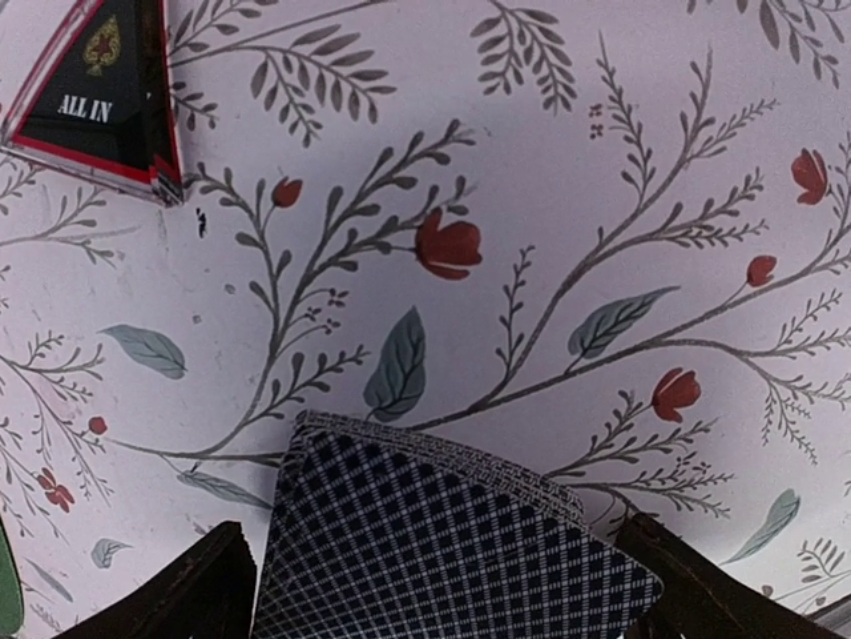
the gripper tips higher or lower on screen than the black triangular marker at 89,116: Lower.
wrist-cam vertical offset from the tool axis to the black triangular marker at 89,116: 0.096 metres up.
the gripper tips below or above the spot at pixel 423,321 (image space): Below.
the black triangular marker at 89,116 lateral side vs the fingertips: Left.
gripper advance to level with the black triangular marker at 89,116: 0.025 metres.
